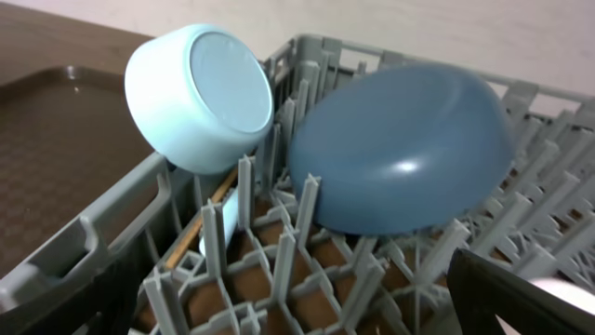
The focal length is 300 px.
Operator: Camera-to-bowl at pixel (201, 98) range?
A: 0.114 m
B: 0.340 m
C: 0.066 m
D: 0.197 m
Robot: D: 0.197 m
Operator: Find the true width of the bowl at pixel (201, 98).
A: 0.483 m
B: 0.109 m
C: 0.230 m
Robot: B: 0.109 m
